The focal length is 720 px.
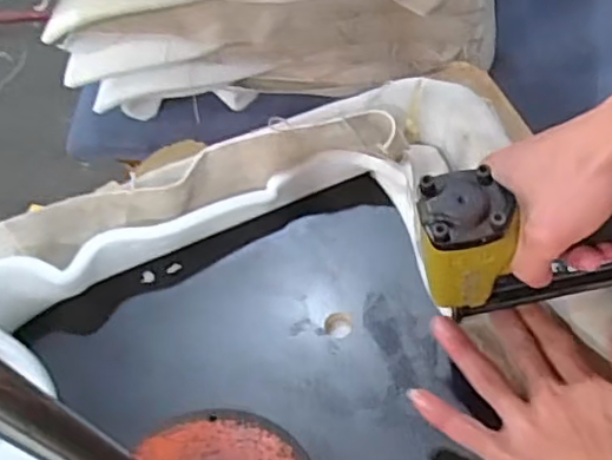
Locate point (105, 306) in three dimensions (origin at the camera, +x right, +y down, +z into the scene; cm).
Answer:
(-14.2, 5.6, 55.0)

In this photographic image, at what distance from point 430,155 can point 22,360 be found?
0.315m

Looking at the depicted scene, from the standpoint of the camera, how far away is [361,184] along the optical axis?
57.3cm

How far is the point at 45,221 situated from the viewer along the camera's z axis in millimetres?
550

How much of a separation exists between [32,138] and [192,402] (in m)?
1.982

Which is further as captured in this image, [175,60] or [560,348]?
[175,60]

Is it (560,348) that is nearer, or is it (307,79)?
(560,348)

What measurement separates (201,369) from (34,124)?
1991mm

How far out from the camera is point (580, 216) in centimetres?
36.3

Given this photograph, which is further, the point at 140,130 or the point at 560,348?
the point at 140,130

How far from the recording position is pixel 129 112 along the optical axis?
1.086 metres

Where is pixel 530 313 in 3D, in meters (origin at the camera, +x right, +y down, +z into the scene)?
(0.150, 0.056, 0.469)

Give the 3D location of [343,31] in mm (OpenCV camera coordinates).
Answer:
(51, -253, 936)

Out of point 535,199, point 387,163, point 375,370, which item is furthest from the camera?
point 387,163

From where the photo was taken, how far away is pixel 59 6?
91.3 cm

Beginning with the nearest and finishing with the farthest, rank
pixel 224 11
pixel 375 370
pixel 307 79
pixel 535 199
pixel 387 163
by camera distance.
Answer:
pixel 535 199
pixel 375 370
pixel 387 163
pixel 224 11
pixel 307 79

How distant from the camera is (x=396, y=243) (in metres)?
0.540

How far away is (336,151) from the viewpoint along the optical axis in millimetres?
541

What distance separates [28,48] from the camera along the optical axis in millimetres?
2469

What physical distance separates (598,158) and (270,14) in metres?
0.590

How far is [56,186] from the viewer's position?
2.249 meters

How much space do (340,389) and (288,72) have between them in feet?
2.064

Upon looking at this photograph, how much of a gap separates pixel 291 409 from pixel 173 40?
0.596 meters
